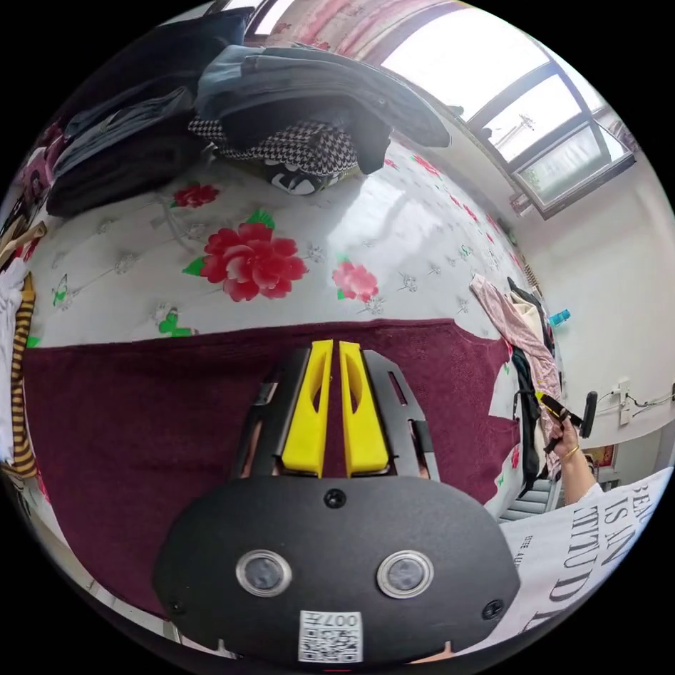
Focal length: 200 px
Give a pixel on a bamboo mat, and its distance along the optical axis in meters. The camera can't see the bamboo mat from here.
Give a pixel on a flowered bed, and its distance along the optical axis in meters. 394,231, 0.43 m
